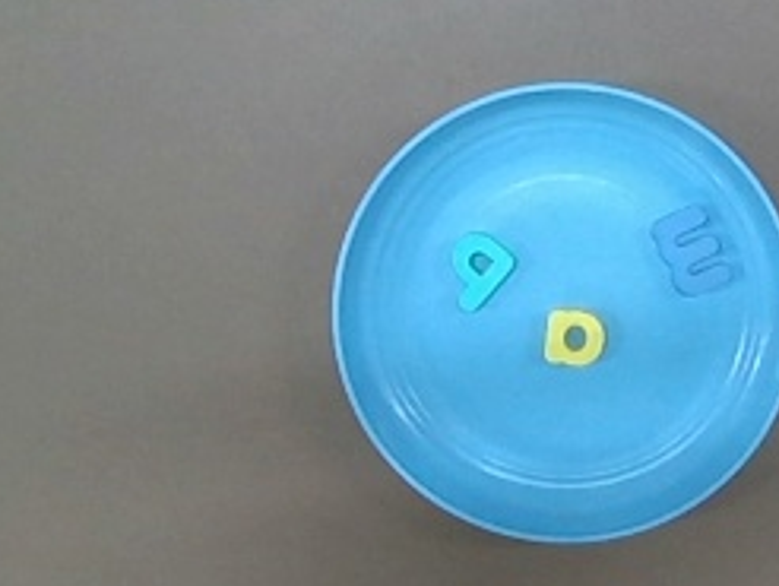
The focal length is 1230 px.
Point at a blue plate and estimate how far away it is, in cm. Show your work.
Position in the image: (568, 302)
Edges: (566, 83), (566, 540)
Size in pixels = 540 - 83 = 457 px
Physical size ≈ 19.5 cm
Depth = focal length · physical size / size in pixels = 1230 · 19.5 / 457 = 52.5 cm
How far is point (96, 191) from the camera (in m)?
0.534
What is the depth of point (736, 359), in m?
0.532
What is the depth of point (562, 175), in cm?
52.8
